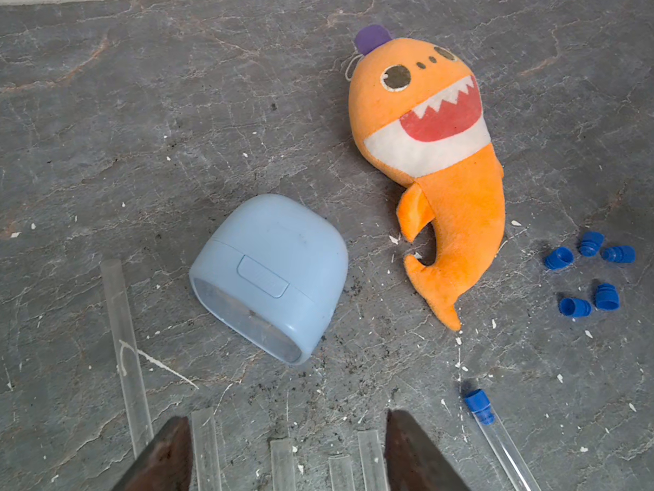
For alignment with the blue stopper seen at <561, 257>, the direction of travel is right.
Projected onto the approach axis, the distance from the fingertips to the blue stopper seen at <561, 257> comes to 22 cm.
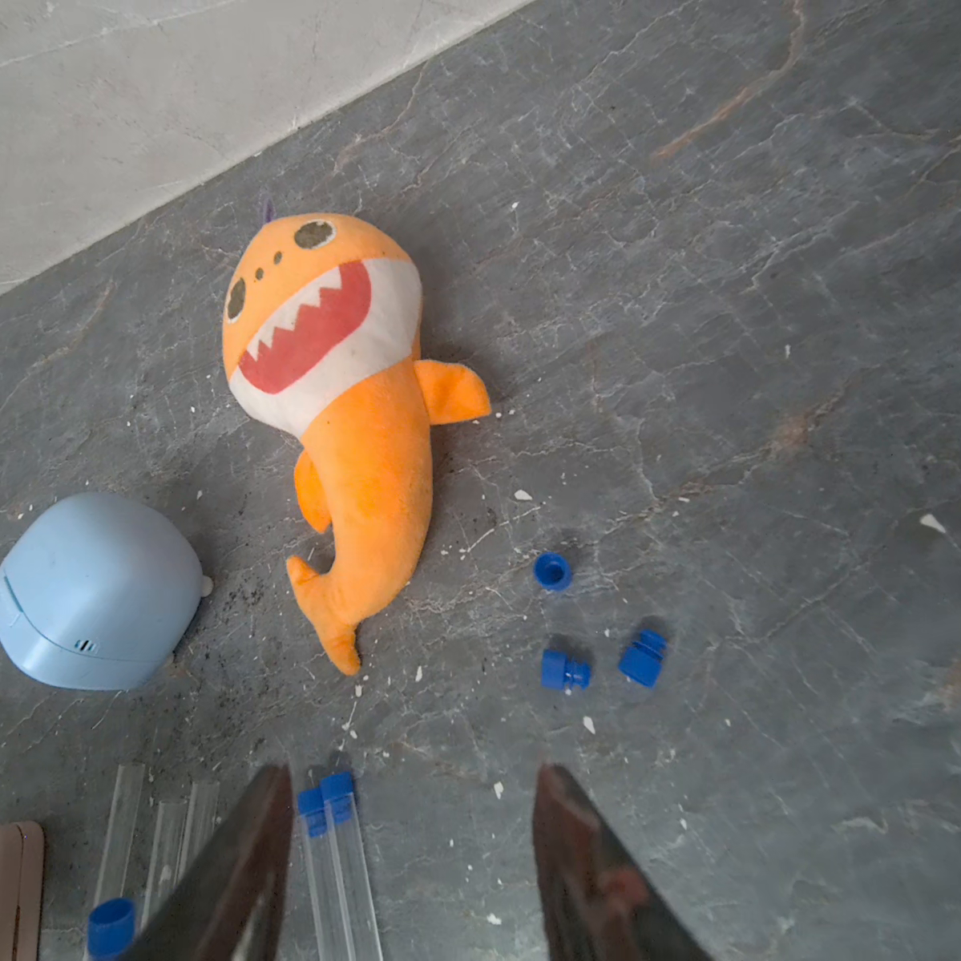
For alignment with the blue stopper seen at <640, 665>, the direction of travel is right.
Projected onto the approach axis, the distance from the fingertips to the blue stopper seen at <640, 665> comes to 11 cm.
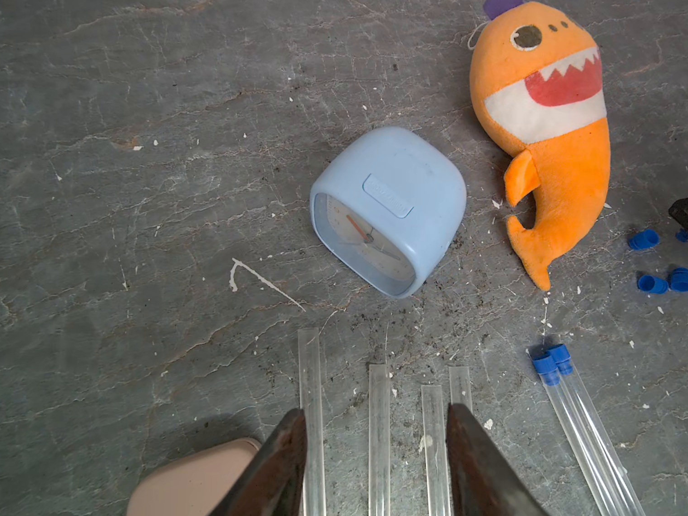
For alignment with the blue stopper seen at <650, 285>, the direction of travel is right.
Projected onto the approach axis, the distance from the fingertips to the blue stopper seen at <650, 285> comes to 18 cm.
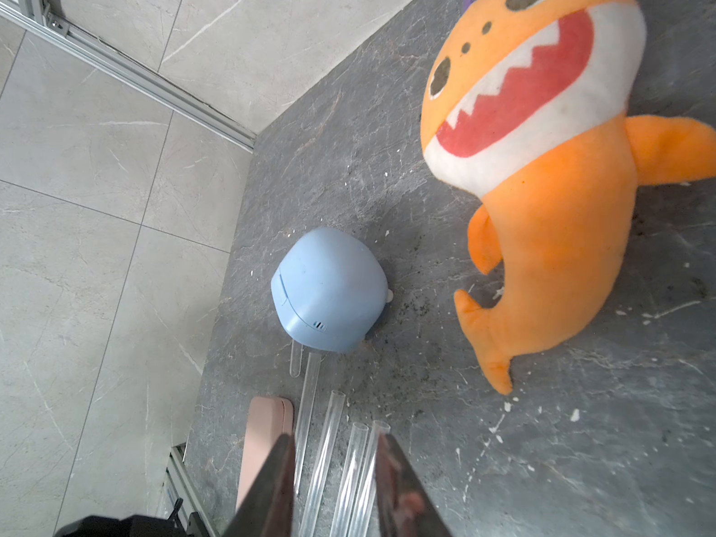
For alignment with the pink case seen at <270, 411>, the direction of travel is left.
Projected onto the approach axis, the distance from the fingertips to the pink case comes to 20 cm.
